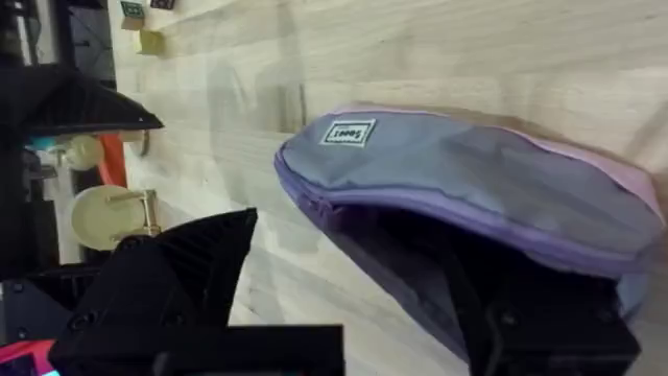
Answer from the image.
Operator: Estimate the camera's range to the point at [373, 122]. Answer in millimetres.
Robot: Depth: 240 mm.
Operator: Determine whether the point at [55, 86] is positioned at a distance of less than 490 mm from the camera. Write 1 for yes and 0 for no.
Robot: 1
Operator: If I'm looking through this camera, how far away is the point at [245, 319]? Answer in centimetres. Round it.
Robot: About 50 cm.
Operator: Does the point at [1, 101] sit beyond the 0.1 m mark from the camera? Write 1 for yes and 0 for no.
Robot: 1
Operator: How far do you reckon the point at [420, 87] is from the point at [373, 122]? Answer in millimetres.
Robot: My estimate is 52 mm.
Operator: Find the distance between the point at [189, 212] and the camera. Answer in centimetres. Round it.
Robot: Estimated at 59 cm.
